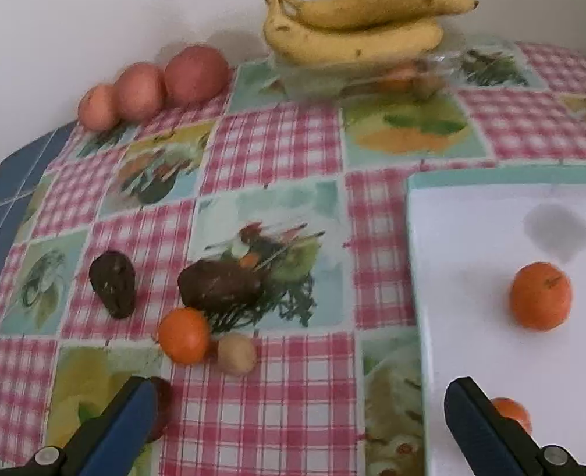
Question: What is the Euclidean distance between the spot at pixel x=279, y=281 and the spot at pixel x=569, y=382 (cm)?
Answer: 19.4 centimeters

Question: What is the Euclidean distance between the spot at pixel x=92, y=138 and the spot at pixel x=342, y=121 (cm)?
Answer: 35.5 centimeters

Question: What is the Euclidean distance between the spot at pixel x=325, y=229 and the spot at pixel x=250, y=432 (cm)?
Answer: 14.1 centimeters

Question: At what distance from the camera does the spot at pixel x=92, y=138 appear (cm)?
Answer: 43.9 centimeters

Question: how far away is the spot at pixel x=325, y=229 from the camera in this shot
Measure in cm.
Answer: 24.7 centimeters

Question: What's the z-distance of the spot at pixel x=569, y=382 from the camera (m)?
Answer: 0.145 meters

